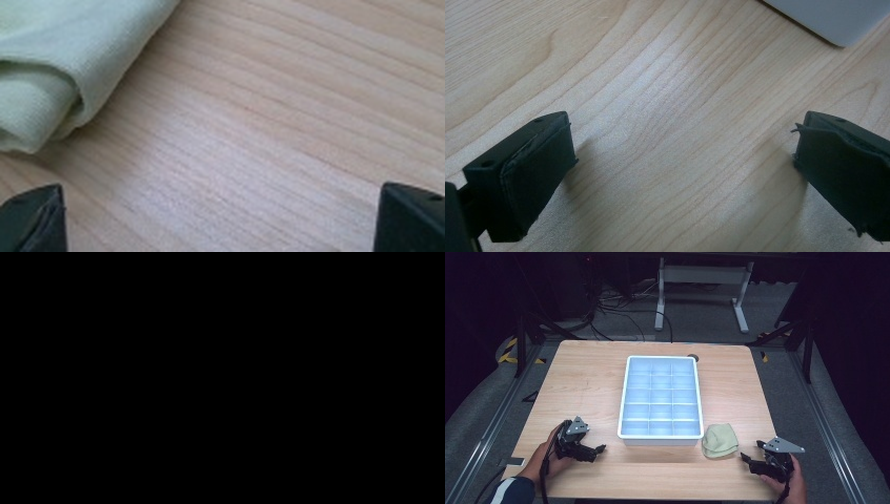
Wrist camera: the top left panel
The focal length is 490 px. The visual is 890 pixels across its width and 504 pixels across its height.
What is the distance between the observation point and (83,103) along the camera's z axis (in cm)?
10.4

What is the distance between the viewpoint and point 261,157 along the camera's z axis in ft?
0.412

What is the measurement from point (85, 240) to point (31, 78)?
0.037m

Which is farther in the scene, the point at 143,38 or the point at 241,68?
the point at 241,68

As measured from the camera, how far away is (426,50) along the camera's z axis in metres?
0.156

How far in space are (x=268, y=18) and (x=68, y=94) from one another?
76 millimetres

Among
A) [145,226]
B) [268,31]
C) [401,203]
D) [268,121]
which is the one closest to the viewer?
[401,203]

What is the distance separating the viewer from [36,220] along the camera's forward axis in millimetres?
74

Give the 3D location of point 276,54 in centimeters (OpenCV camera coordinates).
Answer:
(1.6, -2.1, 14.8)

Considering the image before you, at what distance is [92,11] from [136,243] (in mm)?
56

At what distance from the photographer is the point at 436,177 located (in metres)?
0.128

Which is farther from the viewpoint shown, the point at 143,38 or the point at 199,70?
the point at 199,70

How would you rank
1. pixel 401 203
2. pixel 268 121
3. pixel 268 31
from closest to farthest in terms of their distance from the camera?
pixel 401 203 < pixel 268 121 < pixel 268 31

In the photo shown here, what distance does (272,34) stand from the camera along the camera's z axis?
0.153 metres

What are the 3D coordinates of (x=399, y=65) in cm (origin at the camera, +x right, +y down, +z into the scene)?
(5.2, -1.7, 15.0)

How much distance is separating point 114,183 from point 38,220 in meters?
0.042

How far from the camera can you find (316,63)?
5.80 inches

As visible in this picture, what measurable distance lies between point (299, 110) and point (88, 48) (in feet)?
0.199

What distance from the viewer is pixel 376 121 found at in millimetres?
137

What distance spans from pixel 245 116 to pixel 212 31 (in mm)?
33

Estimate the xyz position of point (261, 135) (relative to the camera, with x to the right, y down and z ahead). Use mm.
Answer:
(10, 3, 130)

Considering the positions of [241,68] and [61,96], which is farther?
[241,68]

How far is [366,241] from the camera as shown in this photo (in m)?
0.115
